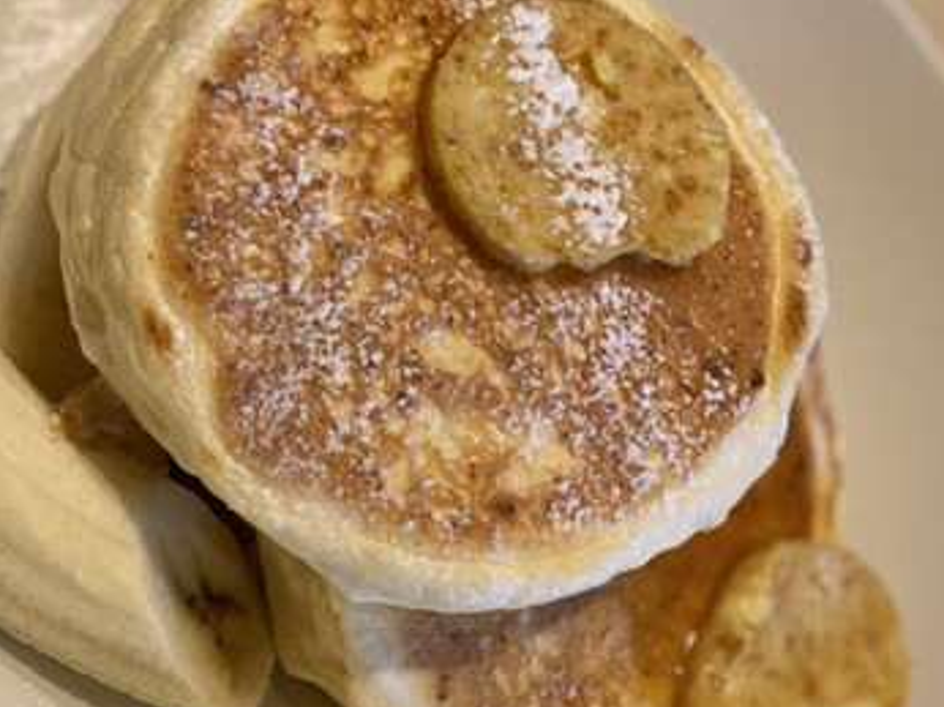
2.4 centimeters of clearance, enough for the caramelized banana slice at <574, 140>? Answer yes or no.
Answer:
No
